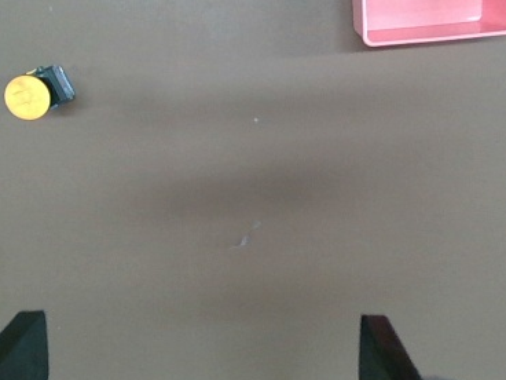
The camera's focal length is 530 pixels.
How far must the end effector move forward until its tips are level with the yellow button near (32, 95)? 304 mm
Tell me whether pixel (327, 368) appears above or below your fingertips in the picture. below
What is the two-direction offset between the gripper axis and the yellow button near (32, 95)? 169 mm to the left; 58 mm up
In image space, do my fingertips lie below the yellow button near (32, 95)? yes
